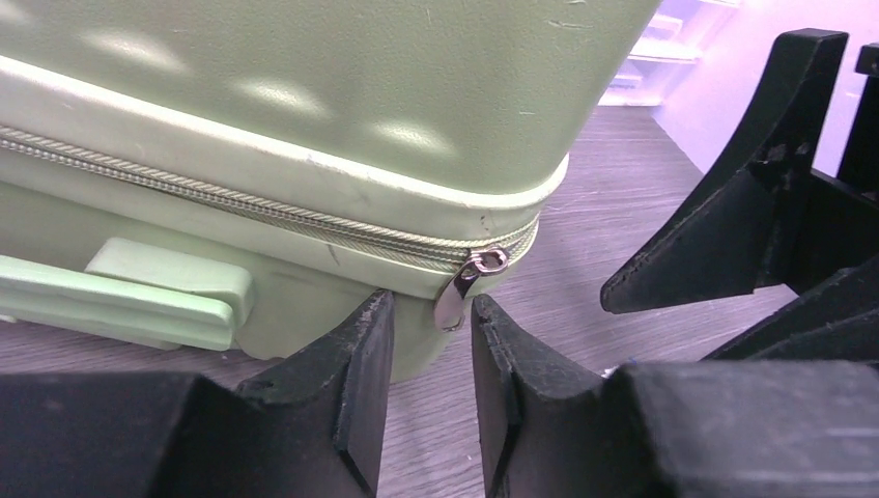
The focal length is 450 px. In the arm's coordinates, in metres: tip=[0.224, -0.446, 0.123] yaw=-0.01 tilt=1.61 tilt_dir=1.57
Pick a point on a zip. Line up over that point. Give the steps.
Zip: pixel (474, 259)
Going straight down, the gripper lands at: (431, 305)
Gap right in the image ≈ 0.003 m
Gap up in the image ≈ -0.003 m
Image right, in the arm's axes = (cos(yaw), sin(yaw)) = (cos(-0.01), sin(-0.01)) = (1.000, -0.010)
Image up, in the arm's axes = (-sin(yaw), cos(yaw)) = (0.010, 1.000)
Move = gap right × image right + gap up × image up = 0.003 × (1.000, -0.010) + (-0.003) × (0.010, 1.000) = (0.003, -0.003) m
Target = tip + move = (0.224, -0.446) + (0.003, -0.003) = (0.227, -0.449) m
Length of the move = √(0.003² + (-0.003)²) = 0.004 m
Already lined up (within 0.02 m)? 0.004 < 0.02, so yes
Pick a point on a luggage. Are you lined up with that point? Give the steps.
Luggage: pixel (276, 156)
Going straight down, the gripper lands at: (431, 305)
Gap right in the image ≈ -0.054 m
Gap up in the image ≈ 0.000 m
Image right, in the arm's axes = (cos(yaw), sin(yaw)) = (cos(-0.01), sin(-0.01)) = (1.000, -0.010)
Image up, in the arm's axes = (-sin(yaw), cos(yaw)) = (0.010, 1.000)
Move = gap right × image right + gap up × image up = -0.054 × (1.000, -0.010) + 0.000 × (0.010, 1.000) = (-0.054, 0.001) m
Target = tip + move = (0.224, -0.446) + (-0.054, 0.001) = (0.170, -0.445) m
Length of the move = √((-0.054)² + 0.001²) = 0.054 m
Lined up (within 0.02 m)? 0.054 ≥ 0.02, so no
